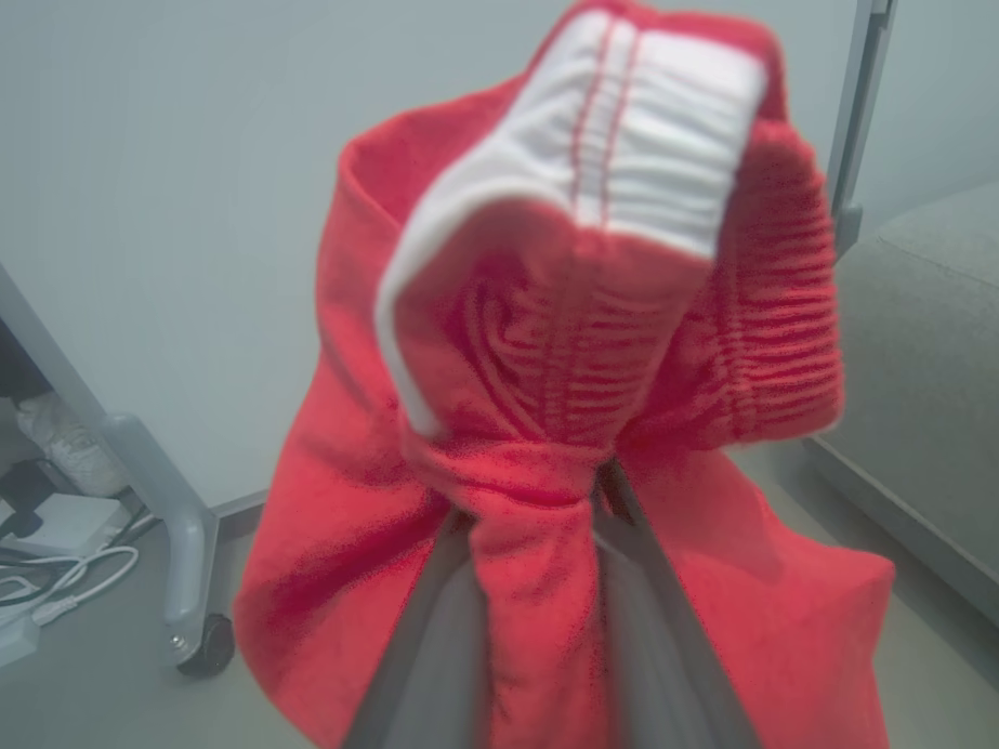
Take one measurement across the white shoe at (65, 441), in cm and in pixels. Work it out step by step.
Physical size ~ 20.7 cm
Edges: (27, 399), (114, 494)
Size in pixels = sqrt((114 - 27)**2 + (494 - 399)**2) = 129 px
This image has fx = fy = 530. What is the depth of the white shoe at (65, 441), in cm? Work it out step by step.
Distance = focal length * physical size / size in pixels = 530 * 20.7 / 129 = 85.0 cm
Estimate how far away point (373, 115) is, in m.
0.49
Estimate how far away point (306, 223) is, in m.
0.52
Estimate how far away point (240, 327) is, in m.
0.55
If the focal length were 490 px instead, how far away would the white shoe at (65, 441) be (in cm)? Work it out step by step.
Distance = focal length * physical size / size in pixels = 490 * 20.7 / 129 = 78.6 cm
